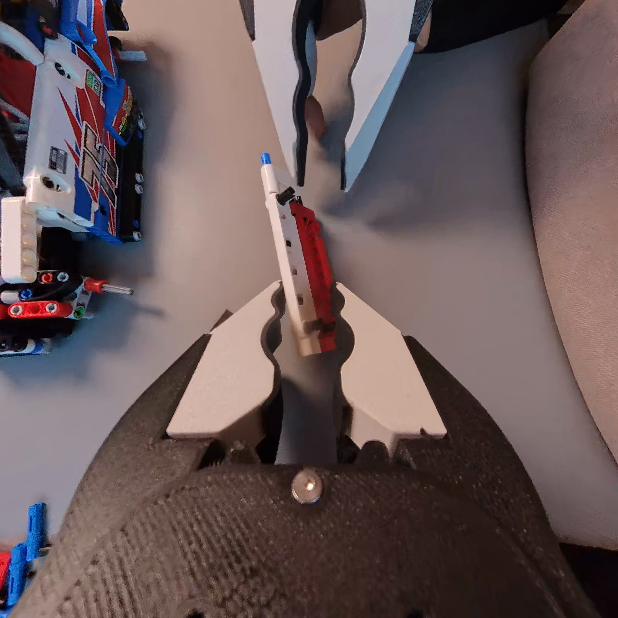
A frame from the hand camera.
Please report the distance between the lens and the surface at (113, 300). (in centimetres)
It's about 15.6 cm away.
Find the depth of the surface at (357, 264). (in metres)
Looks like 0.169 m.
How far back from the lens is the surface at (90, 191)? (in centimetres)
About 13.6 cm.
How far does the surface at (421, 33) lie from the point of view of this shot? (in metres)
0.114 m or so.
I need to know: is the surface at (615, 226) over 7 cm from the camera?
Yep
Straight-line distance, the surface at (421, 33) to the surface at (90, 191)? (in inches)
6.9 in or so.
